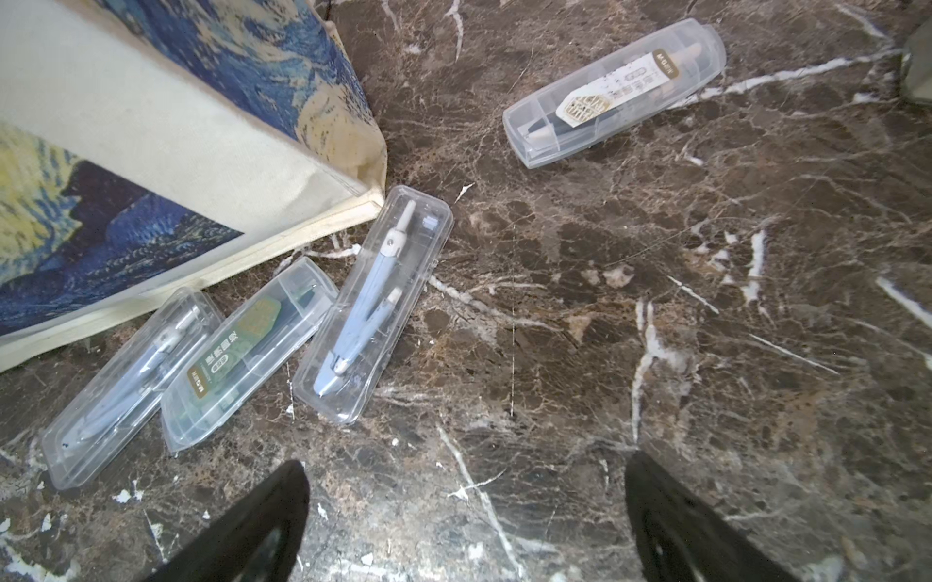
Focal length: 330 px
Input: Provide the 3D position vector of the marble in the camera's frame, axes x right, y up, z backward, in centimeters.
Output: (11.9, -0.4, -18.2)
